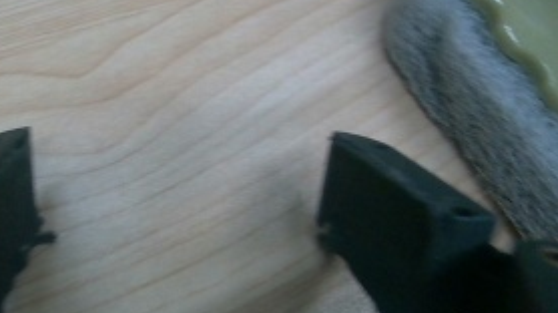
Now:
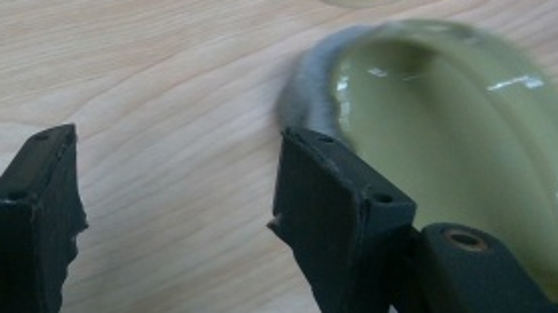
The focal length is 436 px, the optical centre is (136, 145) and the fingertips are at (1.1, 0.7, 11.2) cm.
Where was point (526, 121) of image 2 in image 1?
out of view
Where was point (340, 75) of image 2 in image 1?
out of view
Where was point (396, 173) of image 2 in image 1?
out of view
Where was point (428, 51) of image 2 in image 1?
out of view
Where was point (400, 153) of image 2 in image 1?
out of view
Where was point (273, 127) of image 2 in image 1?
[381, 64]
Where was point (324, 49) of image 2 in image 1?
out of view
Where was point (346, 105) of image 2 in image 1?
[510, 9]
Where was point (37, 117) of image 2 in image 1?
[55, 66]
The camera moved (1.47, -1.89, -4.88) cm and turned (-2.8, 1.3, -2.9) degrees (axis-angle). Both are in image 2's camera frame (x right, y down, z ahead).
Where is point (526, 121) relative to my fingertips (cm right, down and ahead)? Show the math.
Same point in image 1: out of view, so can't triangulate
Depth ≈ 12.0 cm
Right of the camera ≈ 10.9 cm
Down from the camera ≈ -0.7 cm
From the fingertips = (right, down, depth) − fingertips = (10.9, -0.7, 12.0) − (1.1, 0.7, 11.2) = (9.8, -1.4, 0.8) cm
Between the fingers? no
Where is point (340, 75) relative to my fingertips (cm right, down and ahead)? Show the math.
Same point in image 1: out of view, so can't triangulate
Depth ≈ 15.4 cm
Right of the camera = (x − centre x) × depth / focal length = (340 − 136) × 15.4 / 436 = 7.2 cm
Down from the camera = (y − centre y) × depth / focal length = (75 − 145) × 15.4 / 436 = -2.5 cm
From the fingertips = (right, down, depth) − fingertips = (7.2, -2.5, 15.4) − (1.1, 0.7, 11.2) = (6.1, -3.2, 4.2) cm
Between the fingers? no
